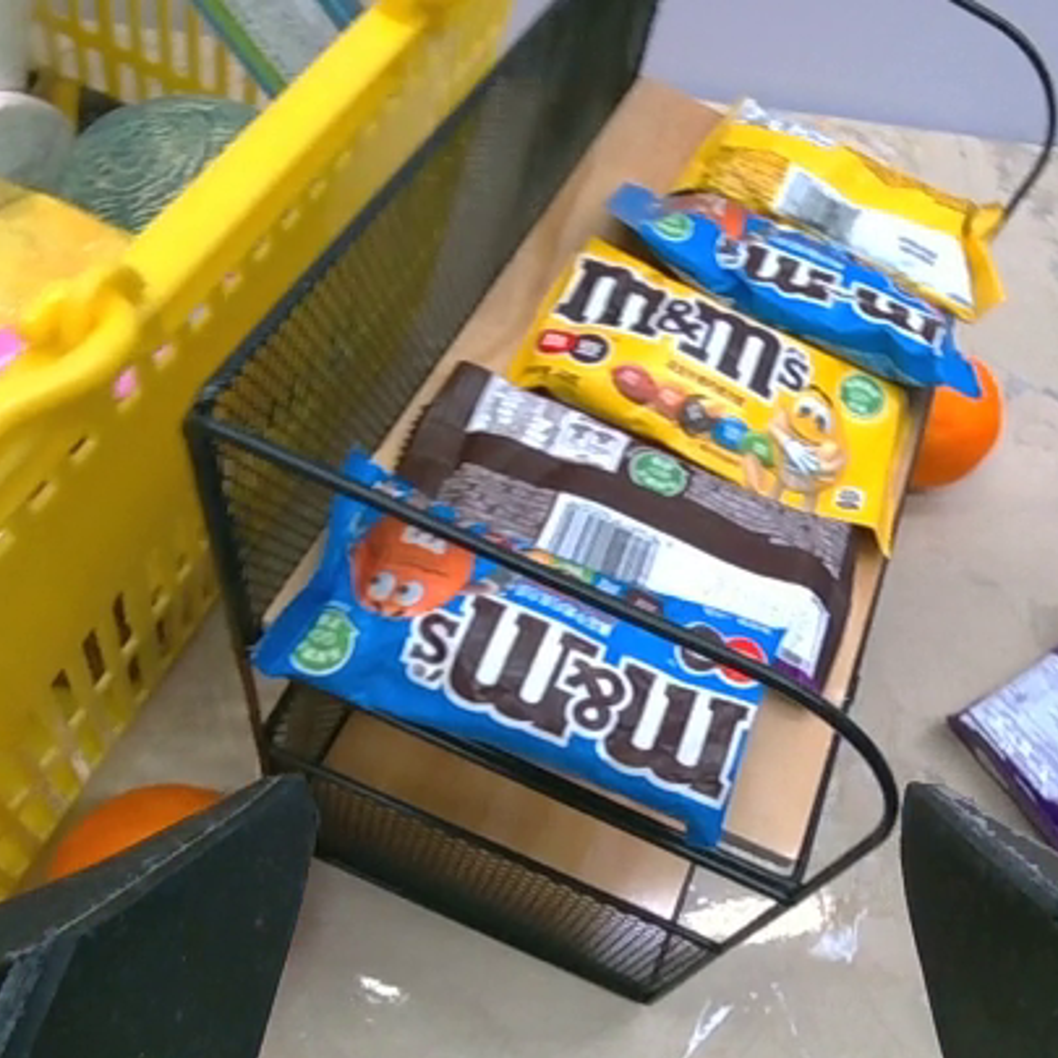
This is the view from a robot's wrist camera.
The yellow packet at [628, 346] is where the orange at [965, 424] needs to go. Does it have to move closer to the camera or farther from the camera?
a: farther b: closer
b
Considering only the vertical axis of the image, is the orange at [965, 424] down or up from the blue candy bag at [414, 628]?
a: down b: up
b
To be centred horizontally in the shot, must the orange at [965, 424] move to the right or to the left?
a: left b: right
a
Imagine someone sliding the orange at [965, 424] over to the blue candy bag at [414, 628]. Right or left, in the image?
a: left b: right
a
